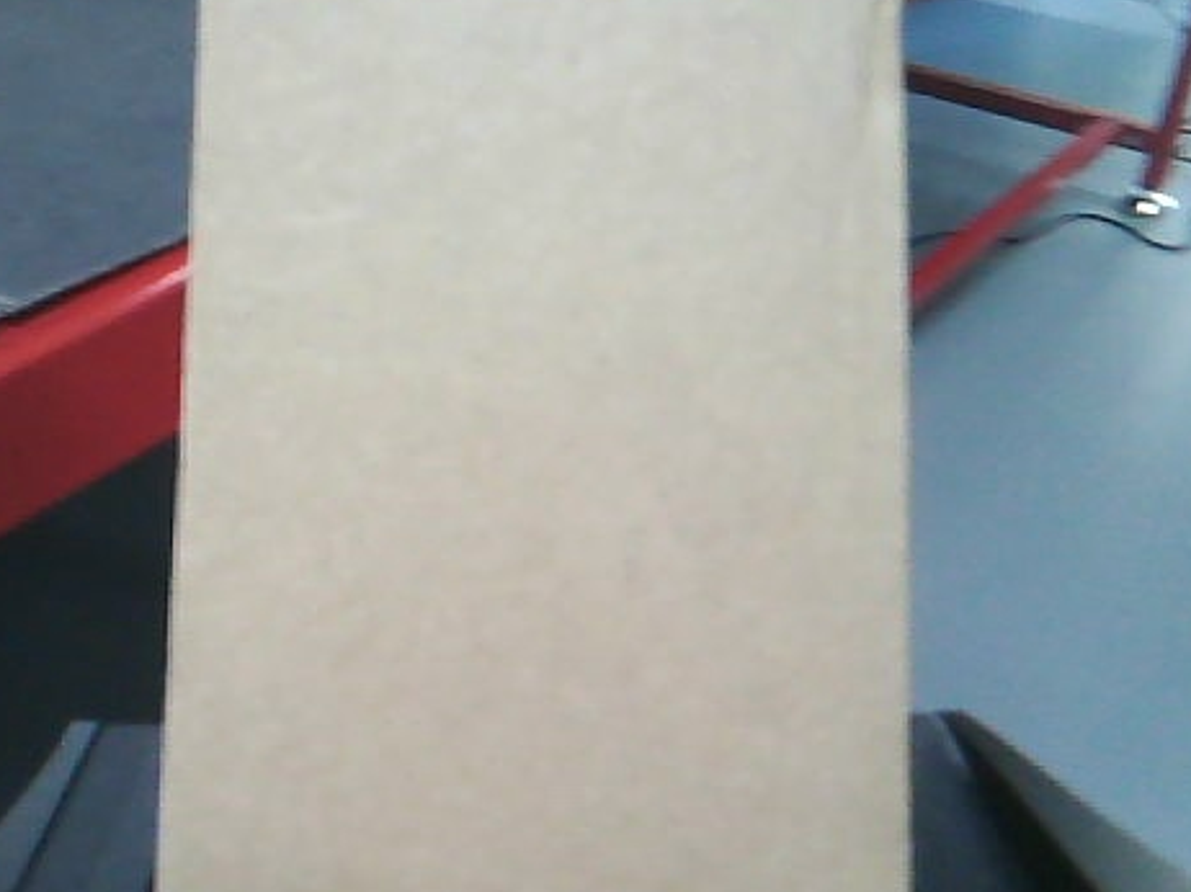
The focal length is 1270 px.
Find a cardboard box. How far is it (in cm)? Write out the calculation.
Position in the image: (542, 527)
Endpoints: (179, 497), (906, 497)
Span in the image = 906 - 179 = 727 px
True span: about 4.8 cm
Distance from the camera = focal length * true span / span in the image = 1270 * 4.8 / 727 = 8.4 cm
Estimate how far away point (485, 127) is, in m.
0.08
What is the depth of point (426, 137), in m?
0.09
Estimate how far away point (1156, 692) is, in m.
1.42
